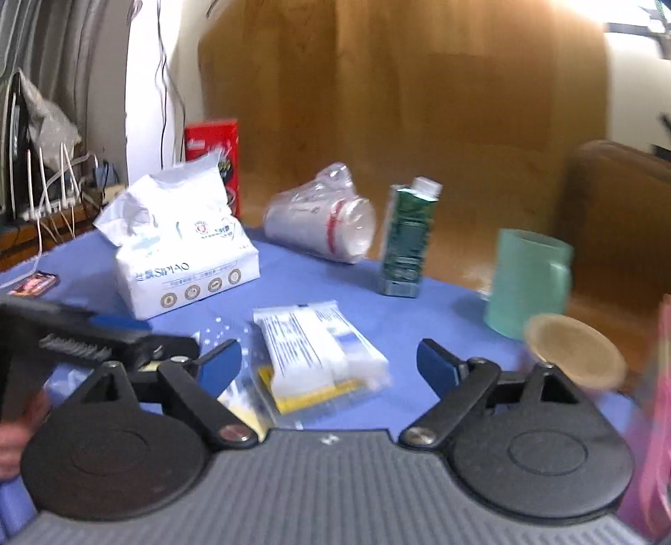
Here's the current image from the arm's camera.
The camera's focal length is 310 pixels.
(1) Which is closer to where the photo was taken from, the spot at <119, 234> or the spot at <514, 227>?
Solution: The nearer one is the spot at <119, 234>.
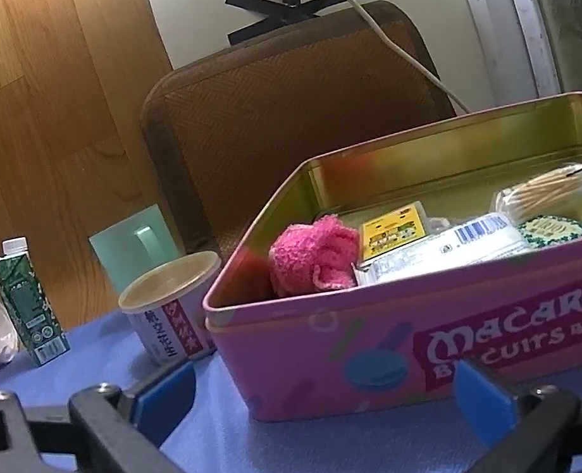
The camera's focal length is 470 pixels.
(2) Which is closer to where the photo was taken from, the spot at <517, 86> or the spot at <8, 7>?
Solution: The nearer one is the spot at <8, 7>.
